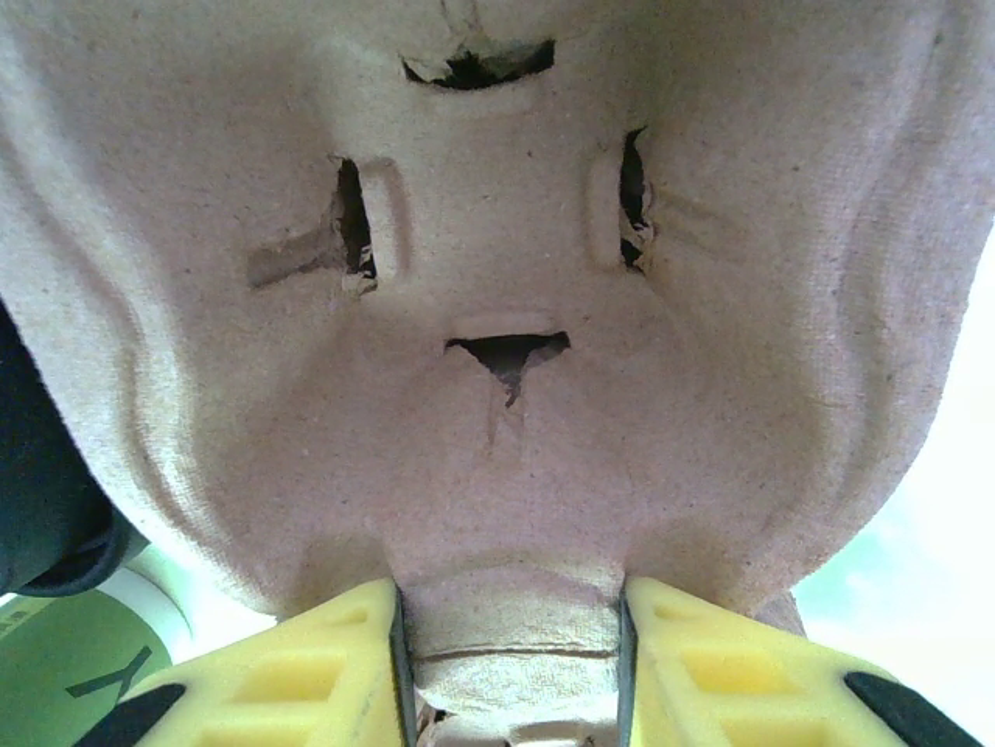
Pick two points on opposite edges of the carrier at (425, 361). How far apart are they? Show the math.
Real size ≈ 10.2 cm
Endpoints: (38, 361), (949, 361)
Size in the image = 949 - 38 = 911 px
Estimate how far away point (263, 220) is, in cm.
8.0
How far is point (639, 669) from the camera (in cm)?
6.9
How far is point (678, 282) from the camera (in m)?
0.090
